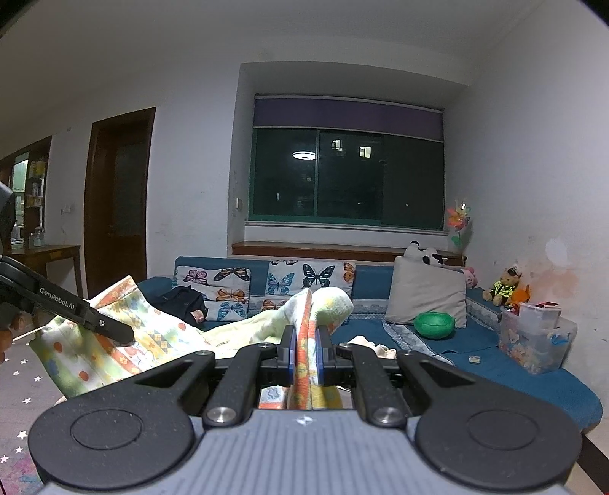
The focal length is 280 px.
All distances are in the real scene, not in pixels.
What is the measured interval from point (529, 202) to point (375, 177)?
1.678 metres

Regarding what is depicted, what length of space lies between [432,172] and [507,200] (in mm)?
1239

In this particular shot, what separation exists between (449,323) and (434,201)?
1674 millimetres

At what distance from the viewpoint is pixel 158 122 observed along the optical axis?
2.100 metres

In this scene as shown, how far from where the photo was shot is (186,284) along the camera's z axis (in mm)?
2000

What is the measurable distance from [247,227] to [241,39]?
1.874m

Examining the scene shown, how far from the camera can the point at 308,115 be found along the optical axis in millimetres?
2753

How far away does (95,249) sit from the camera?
2393mm

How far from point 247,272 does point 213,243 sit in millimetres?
446

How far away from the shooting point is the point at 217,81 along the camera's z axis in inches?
79.76

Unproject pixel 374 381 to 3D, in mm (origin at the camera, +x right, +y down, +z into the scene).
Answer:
(19, 32, 70)

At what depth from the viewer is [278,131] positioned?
110.41 inches

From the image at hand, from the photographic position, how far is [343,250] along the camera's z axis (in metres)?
2.361

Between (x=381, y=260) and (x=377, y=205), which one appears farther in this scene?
(x=377, y=205)

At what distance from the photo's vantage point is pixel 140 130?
2326mm

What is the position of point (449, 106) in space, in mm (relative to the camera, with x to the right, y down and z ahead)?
(1575, -1694, 2418)

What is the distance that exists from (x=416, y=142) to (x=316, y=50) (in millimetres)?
1462

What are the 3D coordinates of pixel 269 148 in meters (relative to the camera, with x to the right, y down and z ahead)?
(-0.364, -1.230, 2.835)

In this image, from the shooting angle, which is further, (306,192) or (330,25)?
(306,192)

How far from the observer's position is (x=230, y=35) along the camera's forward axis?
1.927m

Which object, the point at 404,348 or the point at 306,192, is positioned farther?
the point at 306,192

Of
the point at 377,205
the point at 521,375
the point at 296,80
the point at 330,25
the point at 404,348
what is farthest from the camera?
the point at 377,205

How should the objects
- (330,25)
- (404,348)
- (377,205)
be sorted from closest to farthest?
(404,348) < (330,25) < (377,205)
